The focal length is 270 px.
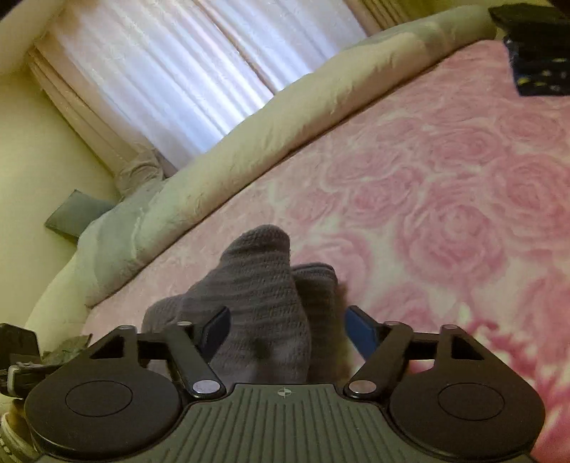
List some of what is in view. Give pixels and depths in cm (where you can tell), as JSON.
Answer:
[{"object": "curtained window", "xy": [171, 71]}, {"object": "cream duvet", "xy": [249, 142], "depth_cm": 69.5}]

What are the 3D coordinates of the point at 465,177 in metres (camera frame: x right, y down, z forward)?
(0.202, -0.075, 0.244)

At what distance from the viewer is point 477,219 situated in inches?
7.99

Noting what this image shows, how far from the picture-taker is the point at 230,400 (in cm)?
5.2

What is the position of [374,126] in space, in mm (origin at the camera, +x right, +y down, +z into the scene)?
(181, -241, 486)

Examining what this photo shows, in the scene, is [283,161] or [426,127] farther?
[283,161]

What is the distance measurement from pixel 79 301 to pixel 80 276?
0.425 feet

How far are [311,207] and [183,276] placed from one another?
1.137 feet

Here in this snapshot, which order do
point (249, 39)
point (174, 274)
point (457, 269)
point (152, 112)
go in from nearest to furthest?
point (457, 269) → point (174, 274) → point (249, 39) → point (152, 112)

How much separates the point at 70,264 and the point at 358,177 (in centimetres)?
153.5

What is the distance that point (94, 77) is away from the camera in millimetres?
1354

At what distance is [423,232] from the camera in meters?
0.240

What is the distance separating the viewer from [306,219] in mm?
402

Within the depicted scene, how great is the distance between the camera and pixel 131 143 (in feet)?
5.687

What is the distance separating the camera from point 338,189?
402 millimetres

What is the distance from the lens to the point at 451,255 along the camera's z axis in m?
0.201

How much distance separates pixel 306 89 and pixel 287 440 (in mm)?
805

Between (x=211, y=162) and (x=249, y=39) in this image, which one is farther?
(x=249, y=39)
